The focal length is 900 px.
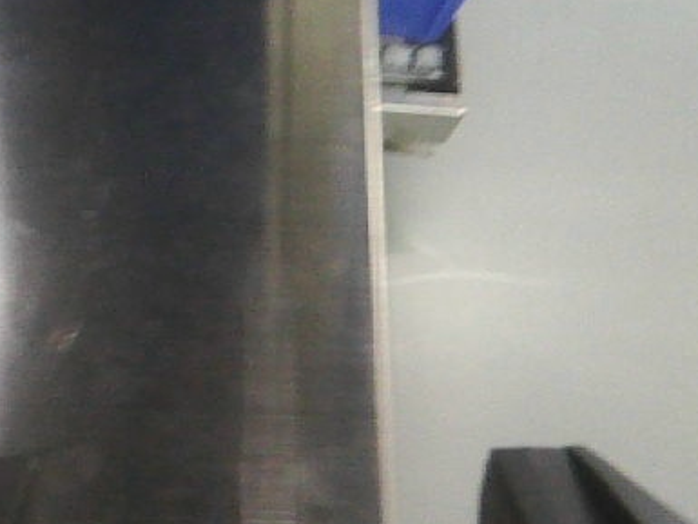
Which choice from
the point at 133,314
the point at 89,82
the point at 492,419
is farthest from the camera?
the point at 492,419

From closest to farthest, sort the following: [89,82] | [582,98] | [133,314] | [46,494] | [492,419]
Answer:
[46,494]
[133,314]
[89,82]
[492,419]
[582,98]

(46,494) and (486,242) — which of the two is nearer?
(46,494)

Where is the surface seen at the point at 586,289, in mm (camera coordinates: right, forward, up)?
(273, 1081, -32)

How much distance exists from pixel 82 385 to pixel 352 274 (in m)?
0.093

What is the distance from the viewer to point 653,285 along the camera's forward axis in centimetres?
116.3

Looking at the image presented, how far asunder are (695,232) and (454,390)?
36.0 cm

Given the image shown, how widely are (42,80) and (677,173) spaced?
3.297 ft

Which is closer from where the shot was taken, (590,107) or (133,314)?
(133,314)

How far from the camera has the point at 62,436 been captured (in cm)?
26.4

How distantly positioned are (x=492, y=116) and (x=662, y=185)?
0.223 metres

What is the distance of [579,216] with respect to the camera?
1.122 metres

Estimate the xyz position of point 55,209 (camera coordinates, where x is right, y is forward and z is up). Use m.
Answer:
(-0.097, 0.289, 0.017)

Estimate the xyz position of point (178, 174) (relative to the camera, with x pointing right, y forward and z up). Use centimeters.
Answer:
(-5.8, 29.9, 2.9)

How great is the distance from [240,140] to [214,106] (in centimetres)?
1.6

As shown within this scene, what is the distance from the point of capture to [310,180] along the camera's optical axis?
0.303 m

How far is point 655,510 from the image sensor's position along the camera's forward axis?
99 millimetres

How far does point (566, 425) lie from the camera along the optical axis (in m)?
1.098

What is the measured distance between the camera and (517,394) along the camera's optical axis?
1042 mm

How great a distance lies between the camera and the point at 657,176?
3.821ft

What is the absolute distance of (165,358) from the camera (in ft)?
0.908

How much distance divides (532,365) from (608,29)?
1.650 feet

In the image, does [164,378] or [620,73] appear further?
[620,73]
